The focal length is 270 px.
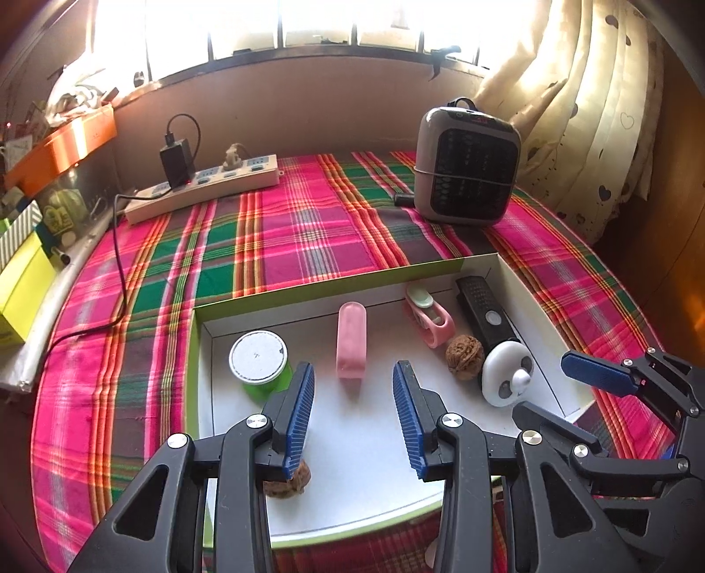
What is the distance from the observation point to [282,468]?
0.212 ft

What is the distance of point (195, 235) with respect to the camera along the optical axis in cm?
27.4

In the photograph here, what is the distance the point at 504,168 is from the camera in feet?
0.752

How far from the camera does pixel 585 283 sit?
242 mm

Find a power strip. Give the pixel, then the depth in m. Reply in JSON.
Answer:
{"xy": [207, 189], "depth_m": 0.320}

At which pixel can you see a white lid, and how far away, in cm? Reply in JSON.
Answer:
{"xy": [260, 363], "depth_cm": 13.8}

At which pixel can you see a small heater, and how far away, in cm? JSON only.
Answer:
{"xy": [467, 176], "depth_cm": 24.1}

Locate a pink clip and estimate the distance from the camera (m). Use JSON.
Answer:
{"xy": [429, 315], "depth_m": 0.182}

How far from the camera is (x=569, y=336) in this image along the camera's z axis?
0.191 m

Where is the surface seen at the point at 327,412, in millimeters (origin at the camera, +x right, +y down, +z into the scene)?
(-15, 68, 153)

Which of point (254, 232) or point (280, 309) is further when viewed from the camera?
point (254, 232)

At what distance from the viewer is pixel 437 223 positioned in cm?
29.0

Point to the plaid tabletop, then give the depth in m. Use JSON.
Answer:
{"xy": [282, 238], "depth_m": 0.266}

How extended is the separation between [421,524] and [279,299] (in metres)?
0.166

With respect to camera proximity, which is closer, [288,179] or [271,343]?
[271,343]

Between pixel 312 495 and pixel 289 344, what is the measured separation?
10.1 cm

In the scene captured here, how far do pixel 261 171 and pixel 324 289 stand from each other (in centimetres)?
25.3

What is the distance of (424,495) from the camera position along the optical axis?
119mm

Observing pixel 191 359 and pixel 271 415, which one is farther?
pixel 191 359

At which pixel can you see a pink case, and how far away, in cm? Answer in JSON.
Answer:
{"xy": [351, 339], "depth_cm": 16.1}

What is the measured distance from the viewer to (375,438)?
0.143 m

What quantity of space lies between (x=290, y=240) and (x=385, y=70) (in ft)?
1.379

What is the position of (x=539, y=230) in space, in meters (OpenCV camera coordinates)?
(0.266, -0.098, 0.310)
